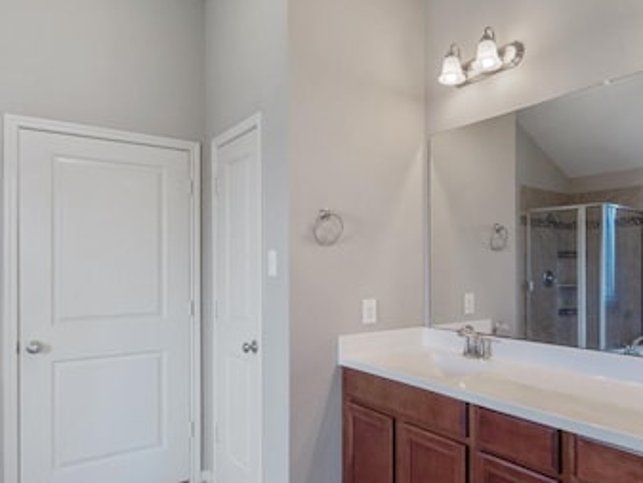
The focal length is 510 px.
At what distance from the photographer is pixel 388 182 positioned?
2616mm

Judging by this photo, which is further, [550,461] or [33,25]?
[33,25]

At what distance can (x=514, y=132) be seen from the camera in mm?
2258

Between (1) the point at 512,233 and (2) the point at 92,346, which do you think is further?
(2) the point at 92,346

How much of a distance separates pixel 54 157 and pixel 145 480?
1.87m

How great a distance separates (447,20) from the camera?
2644mm

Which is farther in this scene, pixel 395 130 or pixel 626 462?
pixel 395 130

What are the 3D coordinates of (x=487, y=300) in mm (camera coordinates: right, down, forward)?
(818, 289, 2364)

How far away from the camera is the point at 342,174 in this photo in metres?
2.49

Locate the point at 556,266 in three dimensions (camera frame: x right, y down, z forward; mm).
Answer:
(1032, 107, 2070)

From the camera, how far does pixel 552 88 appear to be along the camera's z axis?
207 centimetres

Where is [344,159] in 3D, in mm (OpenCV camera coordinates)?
(133, -393, 2499)

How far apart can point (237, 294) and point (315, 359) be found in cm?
75

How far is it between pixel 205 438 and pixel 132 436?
407mm

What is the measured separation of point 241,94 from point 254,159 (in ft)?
1.29

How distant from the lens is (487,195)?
95.8 inches

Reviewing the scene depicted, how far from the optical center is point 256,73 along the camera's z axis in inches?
107

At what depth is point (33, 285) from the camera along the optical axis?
9.69 ft

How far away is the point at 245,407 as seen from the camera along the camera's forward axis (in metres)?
2.84

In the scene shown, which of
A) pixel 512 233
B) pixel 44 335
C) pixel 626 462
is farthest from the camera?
pixel 44 335

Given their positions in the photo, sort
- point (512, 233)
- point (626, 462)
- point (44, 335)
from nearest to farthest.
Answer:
point (626, 462) < point (512, 233) < point (44, 335)

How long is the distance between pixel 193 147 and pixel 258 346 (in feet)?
4.57

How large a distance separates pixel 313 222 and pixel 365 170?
1.30 feet
